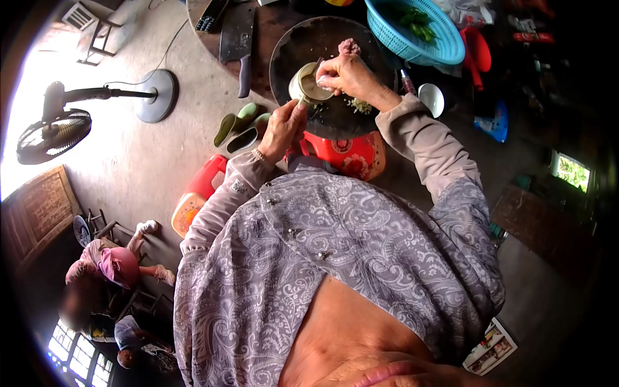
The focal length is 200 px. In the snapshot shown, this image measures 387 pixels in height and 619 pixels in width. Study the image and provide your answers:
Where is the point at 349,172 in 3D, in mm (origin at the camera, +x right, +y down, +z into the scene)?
(193, -80, 880)

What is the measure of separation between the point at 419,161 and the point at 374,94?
0.144 m

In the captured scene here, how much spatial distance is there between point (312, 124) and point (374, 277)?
1.413 ft

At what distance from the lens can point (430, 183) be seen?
11.47 inches

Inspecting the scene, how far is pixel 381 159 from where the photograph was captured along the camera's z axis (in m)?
0.876

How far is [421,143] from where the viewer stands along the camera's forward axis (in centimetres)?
28.1

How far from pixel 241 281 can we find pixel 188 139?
123.8 centimetres

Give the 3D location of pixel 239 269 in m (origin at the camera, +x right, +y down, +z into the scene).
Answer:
(-0.073, 0.087, 0.197)

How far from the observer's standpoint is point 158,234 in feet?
4.064

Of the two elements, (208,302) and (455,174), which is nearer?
(208,302)

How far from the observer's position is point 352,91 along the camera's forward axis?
0.957ft

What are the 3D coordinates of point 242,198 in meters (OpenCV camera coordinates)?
(-0.112, 0.014, 0.335)

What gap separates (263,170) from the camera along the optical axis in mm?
340

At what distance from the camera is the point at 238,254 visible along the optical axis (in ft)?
0.686

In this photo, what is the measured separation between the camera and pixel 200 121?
109.4 cm

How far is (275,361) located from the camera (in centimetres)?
12.0

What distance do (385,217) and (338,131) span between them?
0.366 metres

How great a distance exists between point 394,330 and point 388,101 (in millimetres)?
303

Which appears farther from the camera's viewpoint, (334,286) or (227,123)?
(227,123)

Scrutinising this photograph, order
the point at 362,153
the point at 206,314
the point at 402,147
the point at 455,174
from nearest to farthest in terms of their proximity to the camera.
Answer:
the point at 206,314
the point at 455,174
the point at 402,147
the point at 362,153

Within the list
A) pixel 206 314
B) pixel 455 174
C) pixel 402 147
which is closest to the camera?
pixel 206 314

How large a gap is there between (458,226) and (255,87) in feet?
1.857
